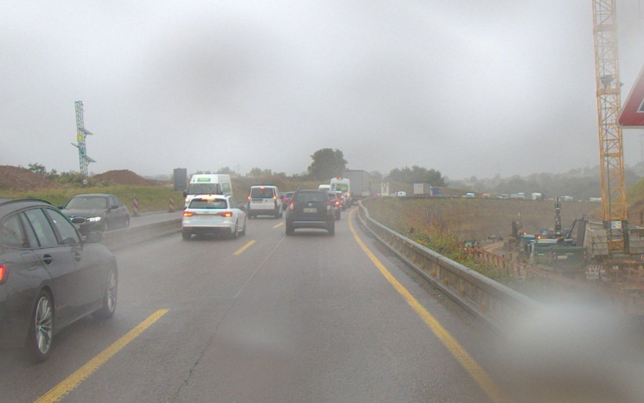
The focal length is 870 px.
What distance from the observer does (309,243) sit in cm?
2669

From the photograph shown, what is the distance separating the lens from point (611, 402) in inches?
242

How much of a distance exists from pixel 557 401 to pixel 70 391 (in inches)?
157

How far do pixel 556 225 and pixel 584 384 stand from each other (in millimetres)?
1297

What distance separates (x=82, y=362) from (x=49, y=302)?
4.95 feet

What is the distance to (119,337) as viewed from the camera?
9402 millimetres

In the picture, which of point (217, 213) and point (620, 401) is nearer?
point (620, 401)

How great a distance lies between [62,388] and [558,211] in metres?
4.34

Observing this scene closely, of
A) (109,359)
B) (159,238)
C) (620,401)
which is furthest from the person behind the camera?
(159,238)

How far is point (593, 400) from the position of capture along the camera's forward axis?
270 inches

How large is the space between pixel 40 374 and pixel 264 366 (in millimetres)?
1943

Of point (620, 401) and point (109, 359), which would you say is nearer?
point (620, 401)

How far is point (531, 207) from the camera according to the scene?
7.49m

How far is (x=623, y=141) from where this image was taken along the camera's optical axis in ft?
24.4

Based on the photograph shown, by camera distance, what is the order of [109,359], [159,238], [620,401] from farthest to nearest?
[159,238]
[109,359]
[620,401]

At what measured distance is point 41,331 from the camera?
255 inches

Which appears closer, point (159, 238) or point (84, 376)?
point (84, 376)

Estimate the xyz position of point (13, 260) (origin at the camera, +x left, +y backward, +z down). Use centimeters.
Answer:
(227, -643, 41)

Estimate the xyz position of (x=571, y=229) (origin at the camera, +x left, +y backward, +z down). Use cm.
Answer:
(-212, -737, 22)

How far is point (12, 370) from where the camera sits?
20.3ft

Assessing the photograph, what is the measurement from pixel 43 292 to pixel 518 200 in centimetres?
397

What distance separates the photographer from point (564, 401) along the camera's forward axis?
24.2ft

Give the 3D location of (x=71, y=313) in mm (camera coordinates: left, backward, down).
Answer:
(1912, -6668, 813)
